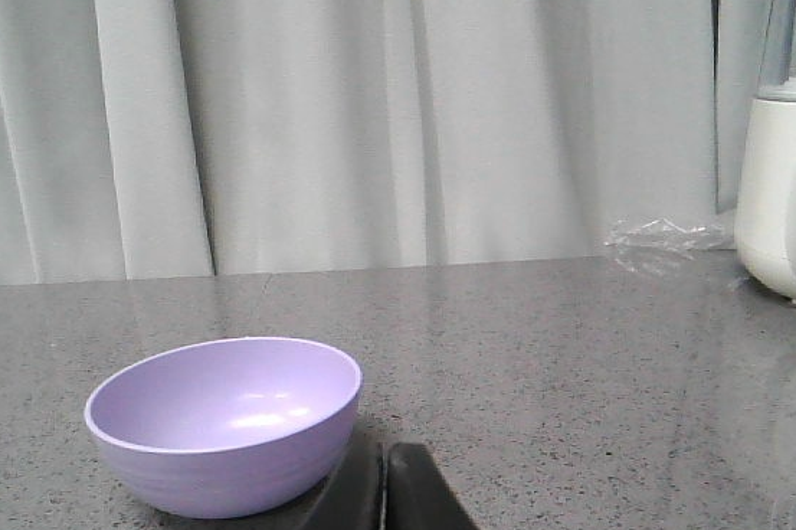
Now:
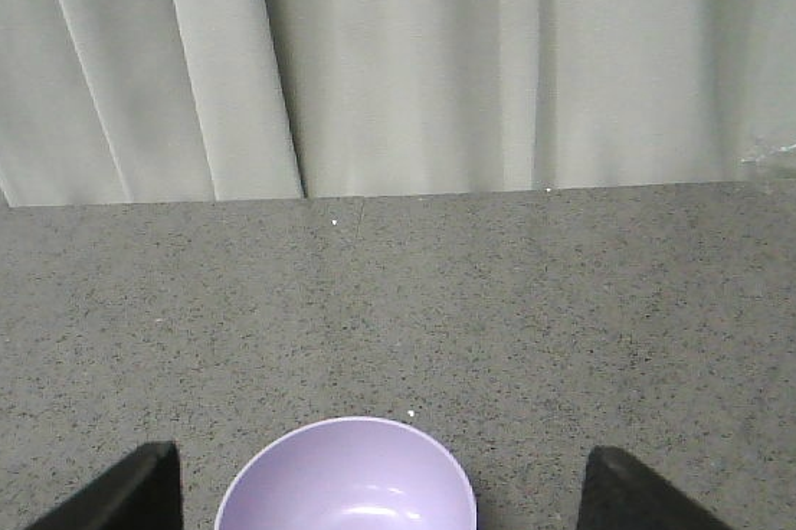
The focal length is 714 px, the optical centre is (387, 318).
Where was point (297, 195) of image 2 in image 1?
[208, 272]
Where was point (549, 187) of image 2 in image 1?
[440, 263]
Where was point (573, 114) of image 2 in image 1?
[457, 200]
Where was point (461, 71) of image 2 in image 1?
[357, 159]
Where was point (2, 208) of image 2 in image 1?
out of view
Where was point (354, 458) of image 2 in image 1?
[244, 378]
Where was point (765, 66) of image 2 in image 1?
[609, 162]
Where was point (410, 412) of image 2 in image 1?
hidden
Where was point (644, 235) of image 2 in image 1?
[525, 286]
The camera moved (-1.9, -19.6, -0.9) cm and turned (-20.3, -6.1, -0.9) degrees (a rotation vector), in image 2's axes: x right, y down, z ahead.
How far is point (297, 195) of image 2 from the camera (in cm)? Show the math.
In image 1: (208, 272)
Lens distortion: small
Without the rotation = (208, 272) rotated by (20.3, 6.1, 0.9) degrees = (278, 2)
Shift in y = 2 - 195 = -193 px
Pixels from centre = 2 - 318 = -316 px
Depth = (focal length × move down - pixels from centre × move ahead) / shift = (714 × (-19.6) - (-316) × (-0.9)) / (-193) = (-13994.4 - 284.4) / (-193) = -14278.8 / (-193) = 74.0 cm
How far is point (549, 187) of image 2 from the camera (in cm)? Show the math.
In image 1: (440, 263)
Lens distortion: small
Without the rotation = (440, 263) rotated by (20.3, 6.1, 0.9) degrees = (530, -12)
Shift in y = -12 - 187 = -199 px
Pixels from centre = -12 - 318 = -330 px
Depth = (focal length × move down - pixels from centre × move ahead) / shift = (714 × (-19.6) - (-330) × (-0.9)) / (-199) = (-13994.4 - 297) / (-199) = -14291.4 / (-199) = 71.8 cm
